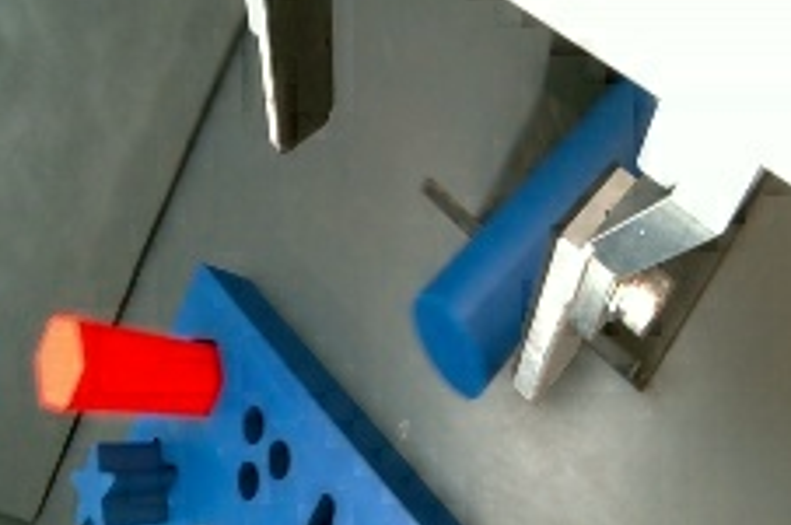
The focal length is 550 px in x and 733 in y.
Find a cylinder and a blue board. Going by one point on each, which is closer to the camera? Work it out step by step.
Cylinder: pixel (82, 365), depth ≈ 28.0 cm
Blue board: pixel (288, 516), depth ≈ 32.9 cm
Compare the depths: 28.0 < 32.9
Closer: cylinder
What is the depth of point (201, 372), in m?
0.351
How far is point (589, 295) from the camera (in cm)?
10.9
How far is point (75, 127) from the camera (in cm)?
44.5
